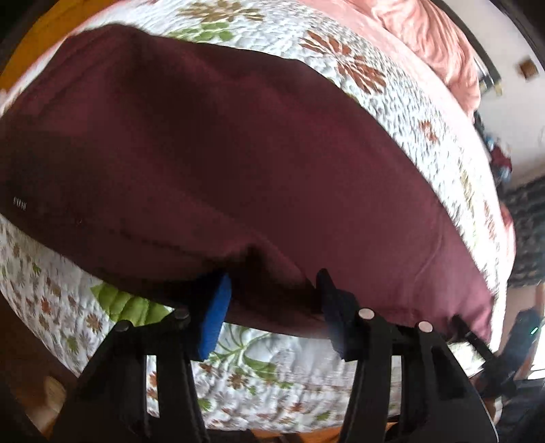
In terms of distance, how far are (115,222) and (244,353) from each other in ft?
0.367

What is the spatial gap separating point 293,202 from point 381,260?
0.093 meters

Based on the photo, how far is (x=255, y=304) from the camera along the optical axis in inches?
4.83

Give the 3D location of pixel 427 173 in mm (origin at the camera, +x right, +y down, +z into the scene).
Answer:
(219, -72, 233)

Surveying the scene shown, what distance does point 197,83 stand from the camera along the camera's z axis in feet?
0.398

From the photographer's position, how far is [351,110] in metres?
0.172

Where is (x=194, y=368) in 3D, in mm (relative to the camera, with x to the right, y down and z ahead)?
(-48, 87, 97)

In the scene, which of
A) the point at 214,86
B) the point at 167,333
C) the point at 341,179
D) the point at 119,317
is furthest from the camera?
the point at 341,179

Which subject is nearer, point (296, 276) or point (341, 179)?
point (296, 276)

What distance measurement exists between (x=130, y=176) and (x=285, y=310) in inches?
5.16

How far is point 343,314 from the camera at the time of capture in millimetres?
77

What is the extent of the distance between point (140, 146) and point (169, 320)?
0.357 feet

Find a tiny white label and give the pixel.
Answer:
(19, 203)

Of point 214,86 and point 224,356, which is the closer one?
point 224,356

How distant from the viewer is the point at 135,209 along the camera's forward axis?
105 millimetres

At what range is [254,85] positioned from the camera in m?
0.140

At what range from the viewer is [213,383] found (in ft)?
0.322

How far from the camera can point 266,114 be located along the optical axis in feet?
0.461
